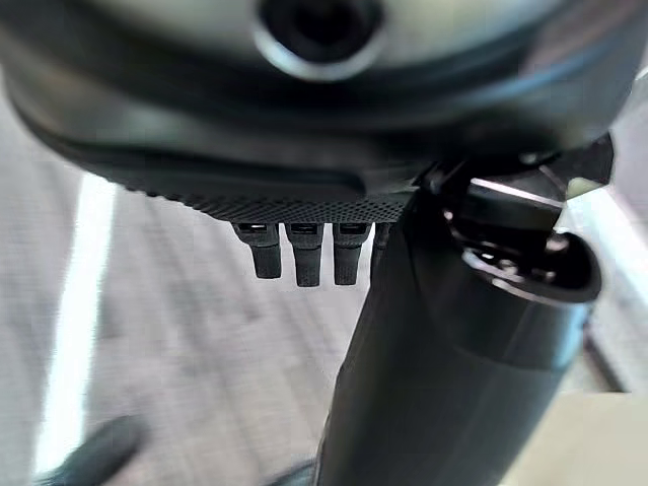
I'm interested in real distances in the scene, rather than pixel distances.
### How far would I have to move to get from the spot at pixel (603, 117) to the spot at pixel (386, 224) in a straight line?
About 7.3 centimeters, straight-line.

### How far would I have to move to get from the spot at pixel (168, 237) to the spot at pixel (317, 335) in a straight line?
About 34.7 centimeters, straight-line.

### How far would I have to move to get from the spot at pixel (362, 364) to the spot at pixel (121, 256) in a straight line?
About 63.0 centimeters, straight-line.

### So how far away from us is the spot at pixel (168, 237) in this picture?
That's 61.1 centimeters.

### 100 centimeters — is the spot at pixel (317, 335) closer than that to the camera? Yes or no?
Yes.

